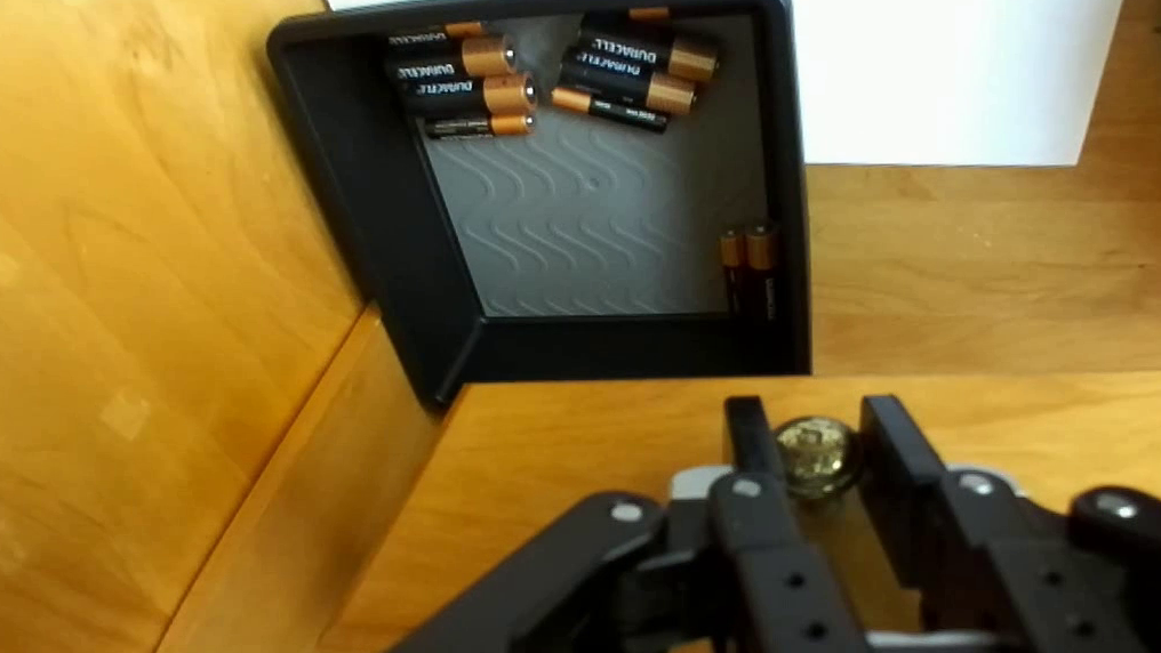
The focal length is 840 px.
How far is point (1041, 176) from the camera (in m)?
0.314
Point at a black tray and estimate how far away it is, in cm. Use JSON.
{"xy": [606, 265], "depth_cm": 36.2}
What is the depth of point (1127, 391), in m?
0.180
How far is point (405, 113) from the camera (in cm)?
32.3
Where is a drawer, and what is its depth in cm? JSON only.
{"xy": [1130, 425], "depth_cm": 17.4}
